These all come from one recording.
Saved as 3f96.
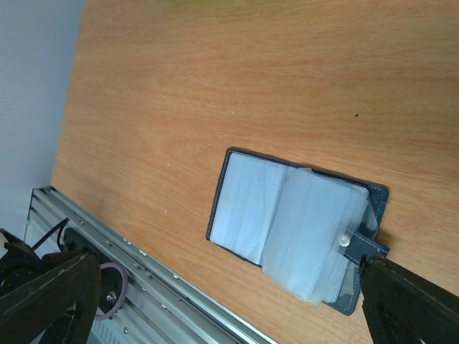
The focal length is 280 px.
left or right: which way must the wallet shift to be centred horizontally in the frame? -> left
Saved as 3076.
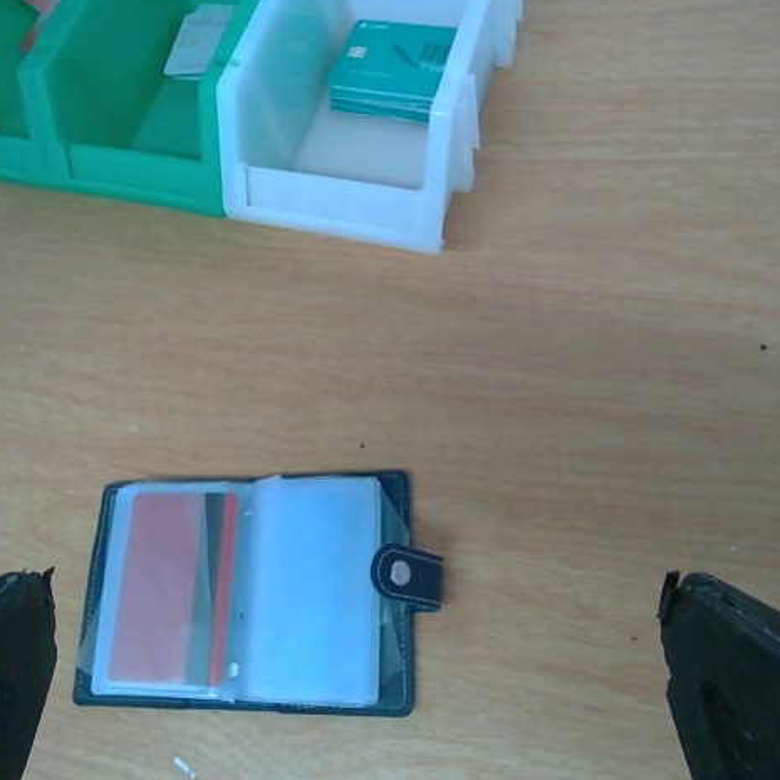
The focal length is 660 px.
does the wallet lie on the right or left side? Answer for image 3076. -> left
